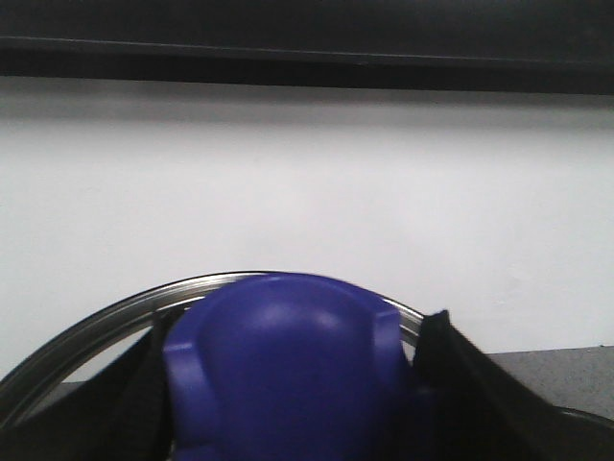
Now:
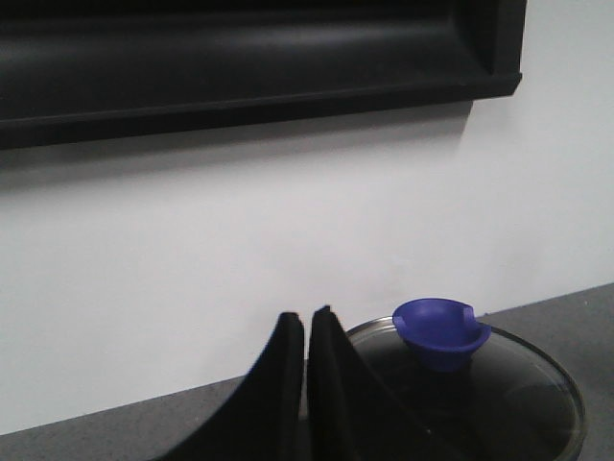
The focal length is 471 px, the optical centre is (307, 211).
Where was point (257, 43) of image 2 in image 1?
out of view
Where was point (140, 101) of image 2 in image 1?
[253, 37]
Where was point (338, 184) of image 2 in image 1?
[471, 172]
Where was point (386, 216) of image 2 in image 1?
[520, 219]
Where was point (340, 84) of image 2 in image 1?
[530, 47]
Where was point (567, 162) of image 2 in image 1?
out of view
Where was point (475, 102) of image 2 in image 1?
out of view
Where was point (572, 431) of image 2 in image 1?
out of view
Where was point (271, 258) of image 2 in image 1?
[367, 248]
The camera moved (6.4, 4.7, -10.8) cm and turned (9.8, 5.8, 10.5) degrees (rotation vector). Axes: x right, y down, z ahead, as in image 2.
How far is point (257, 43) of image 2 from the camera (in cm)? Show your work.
Match in image 1: out of view, so can't triangulate
Depth: about 44.1 cm
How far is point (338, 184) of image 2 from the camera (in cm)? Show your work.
Match in image 1: (471, 172)
Lens distortion: small
With the camera's turn undone = (471, 172) rotated by (-9.8, -5.8, -10.5) degrees = (417, 228)
Disparity in x = 417 - 338 = 79 px
Pixels from centre = 417 - 307 = 110 px
Depth = (focal length * move right - pixels from centre * move ahead) / disparity = (471 * 6.4 - 110 * (-10.8)) / 79 = (3014.4 - (-1188)) / 79 = 4202.4 / 79 = 53.2 cm
